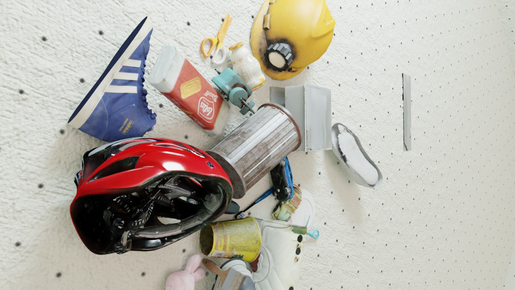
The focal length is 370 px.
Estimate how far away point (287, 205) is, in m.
0.916
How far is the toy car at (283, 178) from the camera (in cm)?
90.8
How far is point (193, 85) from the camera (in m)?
0.690
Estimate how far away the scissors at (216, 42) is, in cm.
81.9
